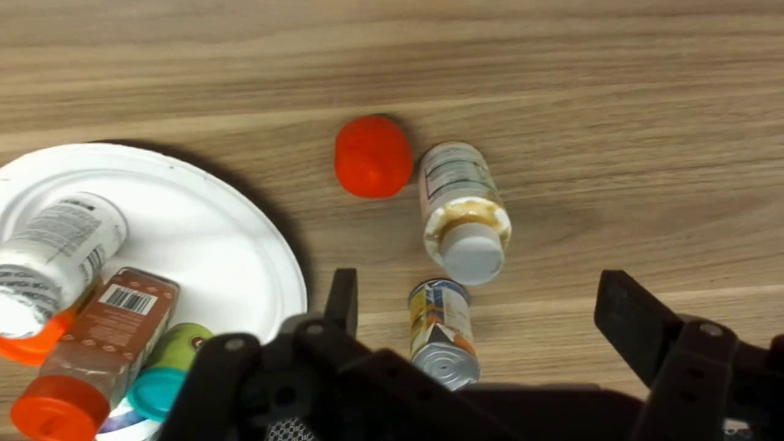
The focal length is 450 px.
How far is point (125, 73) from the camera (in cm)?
24.9
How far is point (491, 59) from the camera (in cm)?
24.4
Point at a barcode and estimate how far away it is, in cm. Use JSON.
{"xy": [120, 297], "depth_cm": 29.3}
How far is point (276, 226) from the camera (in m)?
0.301
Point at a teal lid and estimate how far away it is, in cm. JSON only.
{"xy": [156, 386], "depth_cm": 30.1}
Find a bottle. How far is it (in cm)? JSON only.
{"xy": [467, 234], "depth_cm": 19.5}
